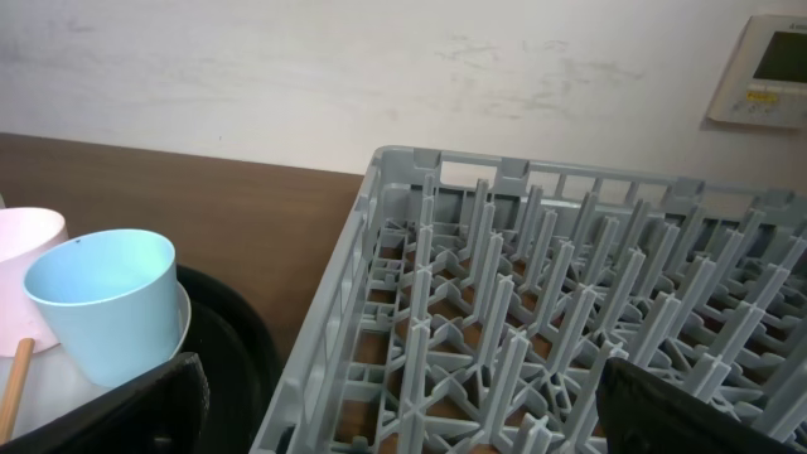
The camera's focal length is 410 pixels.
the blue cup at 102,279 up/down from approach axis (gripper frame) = 2.7 inches down.
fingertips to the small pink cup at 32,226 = 12.9 inches.
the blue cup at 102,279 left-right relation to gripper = Left.
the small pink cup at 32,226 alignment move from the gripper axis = 10.4 inches to the left, 1.9 inches down.
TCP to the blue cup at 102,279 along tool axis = 5.9 inches.
